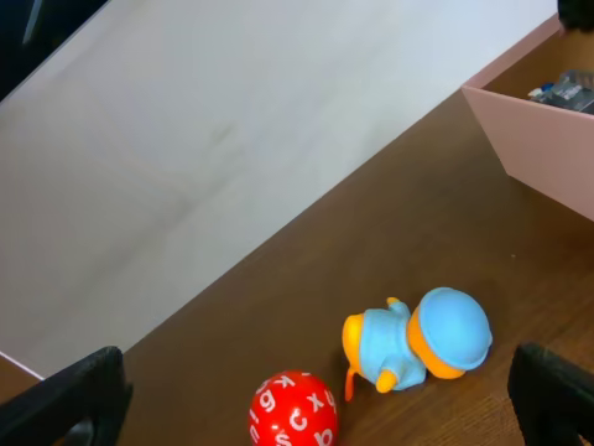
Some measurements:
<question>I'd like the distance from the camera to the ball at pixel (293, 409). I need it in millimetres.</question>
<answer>It's roughly 265 millimetres from the lens.</answer>
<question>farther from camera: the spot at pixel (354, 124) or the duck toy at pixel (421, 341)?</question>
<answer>The spot at pixel (354, 124) is further.</answer>
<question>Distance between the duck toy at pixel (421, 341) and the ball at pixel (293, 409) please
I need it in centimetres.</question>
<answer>My estimate is 9.5 centimetres.</answer>
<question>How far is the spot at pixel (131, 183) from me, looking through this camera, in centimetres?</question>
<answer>It's about 60.2 centimetres away.</answer>
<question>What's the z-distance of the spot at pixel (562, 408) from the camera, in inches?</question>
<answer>About 2.9 inches.</answer>
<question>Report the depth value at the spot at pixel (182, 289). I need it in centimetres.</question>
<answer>Close to 67.8 centimetres.</answer>
